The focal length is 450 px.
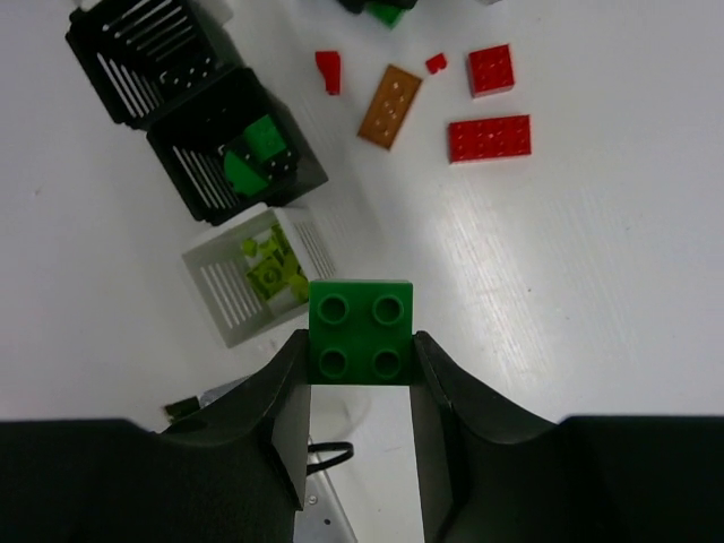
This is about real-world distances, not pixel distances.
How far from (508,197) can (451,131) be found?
74 millimetres

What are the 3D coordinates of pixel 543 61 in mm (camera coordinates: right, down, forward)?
(141, -175, 360)

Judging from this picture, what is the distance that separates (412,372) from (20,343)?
474 millimetres

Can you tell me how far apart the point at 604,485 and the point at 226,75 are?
308 mm

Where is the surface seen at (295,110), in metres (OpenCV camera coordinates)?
(-0.065, -0.145, 0.386)

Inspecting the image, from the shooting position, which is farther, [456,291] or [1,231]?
[1,231]

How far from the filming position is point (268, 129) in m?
0.353

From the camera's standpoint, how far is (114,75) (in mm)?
317

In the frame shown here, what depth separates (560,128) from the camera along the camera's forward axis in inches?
14.37

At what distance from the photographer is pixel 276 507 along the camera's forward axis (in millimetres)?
83

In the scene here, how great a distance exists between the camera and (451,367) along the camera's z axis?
11.0cm

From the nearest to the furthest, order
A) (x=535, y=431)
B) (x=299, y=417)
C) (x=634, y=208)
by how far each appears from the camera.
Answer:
(x=535, y=431) < (x=299, y=417) < (x=634, y=208)

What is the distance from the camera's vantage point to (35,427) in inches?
1.33

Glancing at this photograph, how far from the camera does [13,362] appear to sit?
0.444m

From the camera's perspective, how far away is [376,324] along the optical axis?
137mm

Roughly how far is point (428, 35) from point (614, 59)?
15.1cm

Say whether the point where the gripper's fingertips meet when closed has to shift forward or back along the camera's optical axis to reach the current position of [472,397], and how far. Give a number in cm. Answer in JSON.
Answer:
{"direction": "back", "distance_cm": 5.9}

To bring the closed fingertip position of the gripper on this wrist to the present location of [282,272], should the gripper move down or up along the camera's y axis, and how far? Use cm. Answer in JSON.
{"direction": "up", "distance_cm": 2.6}

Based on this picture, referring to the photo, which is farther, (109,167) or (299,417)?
(109,167)

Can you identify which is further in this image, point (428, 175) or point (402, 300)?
point (428, 175)

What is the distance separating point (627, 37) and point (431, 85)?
15.8 cm

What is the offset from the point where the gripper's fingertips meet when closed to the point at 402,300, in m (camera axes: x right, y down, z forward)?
(0.013, -0.014, -0.012)

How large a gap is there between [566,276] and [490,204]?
90 millimetres

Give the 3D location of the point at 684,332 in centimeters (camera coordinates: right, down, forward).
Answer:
(26.8, 4.7, 37.6)

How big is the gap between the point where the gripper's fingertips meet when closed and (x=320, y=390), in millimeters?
286

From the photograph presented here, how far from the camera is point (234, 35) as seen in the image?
383 mm

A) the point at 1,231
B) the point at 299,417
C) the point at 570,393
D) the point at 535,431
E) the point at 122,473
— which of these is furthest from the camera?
the point at 1,231
